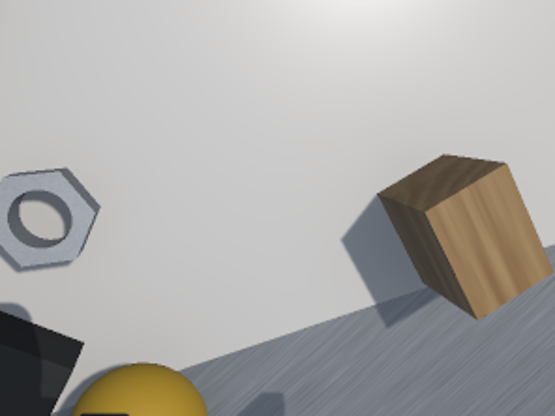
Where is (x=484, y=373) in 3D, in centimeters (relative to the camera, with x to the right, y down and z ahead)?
(8.0, 6.4, 23.0)

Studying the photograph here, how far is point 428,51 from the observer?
8.19 inches

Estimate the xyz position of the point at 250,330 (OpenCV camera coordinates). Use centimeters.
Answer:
(-0.9, 4.2, 21.2)

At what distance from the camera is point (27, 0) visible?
7.43 inches

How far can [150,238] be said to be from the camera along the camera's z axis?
0.666 feet

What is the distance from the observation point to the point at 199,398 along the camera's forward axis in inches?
7.46

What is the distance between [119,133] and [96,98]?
1.2 centimetres

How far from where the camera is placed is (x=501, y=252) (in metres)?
0.174

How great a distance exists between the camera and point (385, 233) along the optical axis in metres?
0.215

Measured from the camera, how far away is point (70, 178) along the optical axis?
189 mm

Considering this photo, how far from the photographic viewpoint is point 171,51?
19.6cm
